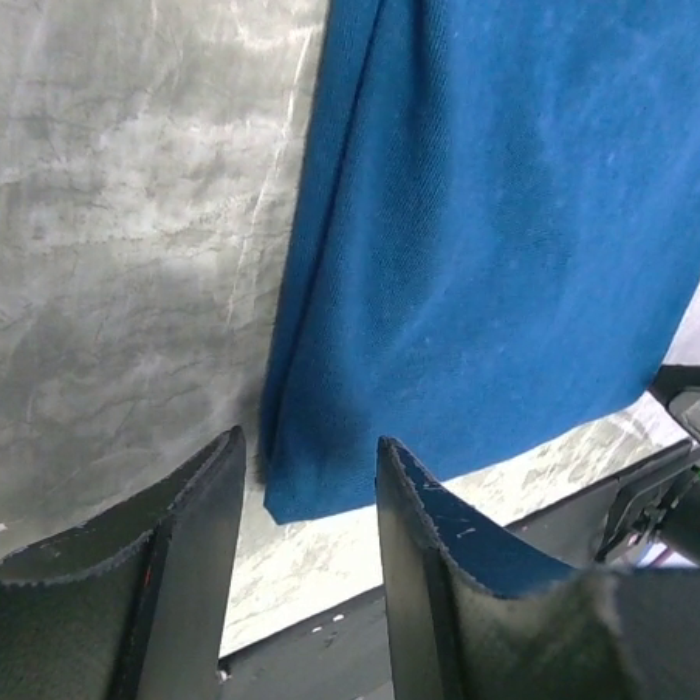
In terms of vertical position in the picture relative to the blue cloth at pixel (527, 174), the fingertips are further down.
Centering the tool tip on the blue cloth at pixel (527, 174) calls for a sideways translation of 5.7 cm to the right.
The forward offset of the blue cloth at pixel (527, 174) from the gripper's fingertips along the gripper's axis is 6.5 cm.
